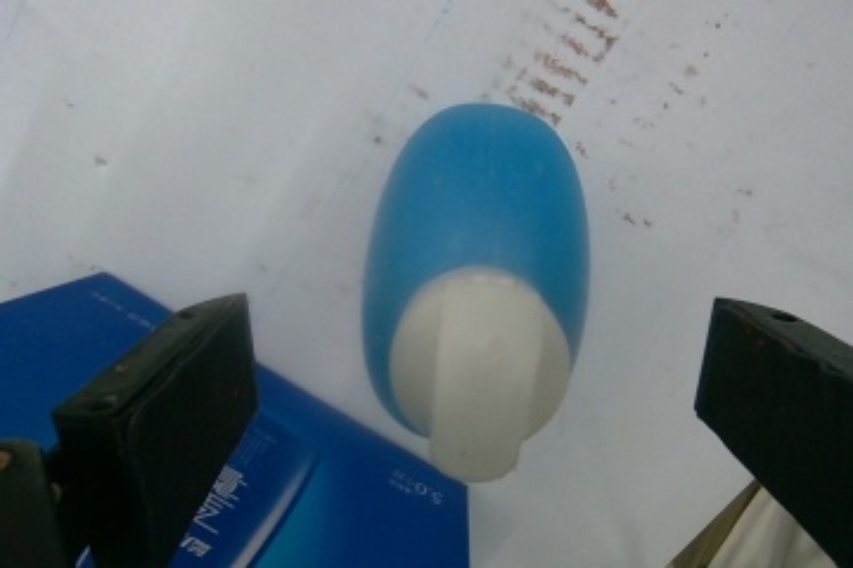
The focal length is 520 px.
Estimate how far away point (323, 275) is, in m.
0.29
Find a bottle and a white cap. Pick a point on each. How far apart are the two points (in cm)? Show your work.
Bottle: pixel (475, 301), depth ≈ 9.0 cm
White cap: pixel (482, 353), depth ≈ 8.5 cm
Difference across the image ≈ 0.8 cm
Depth difference = 9.0 - 8.5 = 0.5 cm
Distance = √(difference across the image² + depth difference²) = √(0.8² + 0.5²) = 0.9 cm
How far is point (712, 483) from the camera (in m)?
0.32
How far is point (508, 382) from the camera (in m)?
0.08
